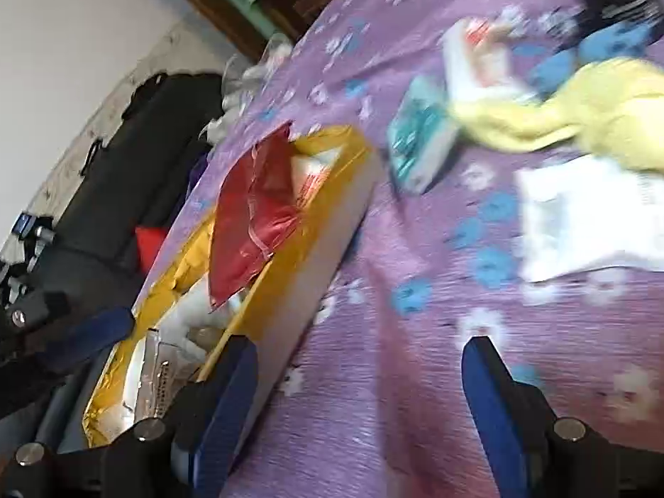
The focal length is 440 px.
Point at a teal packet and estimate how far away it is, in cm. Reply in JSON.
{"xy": [421, 134], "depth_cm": 26.5}
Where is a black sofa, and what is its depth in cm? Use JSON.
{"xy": [137, 175], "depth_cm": 131.2}
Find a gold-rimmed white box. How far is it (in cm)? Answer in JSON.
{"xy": [321, 239], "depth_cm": 27.2}
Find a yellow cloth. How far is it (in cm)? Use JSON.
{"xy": [648, 126], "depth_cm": 15.4}
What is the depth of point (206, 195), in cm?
53.6
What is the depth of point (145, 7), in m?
1.574
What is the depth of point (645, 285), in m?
0.151
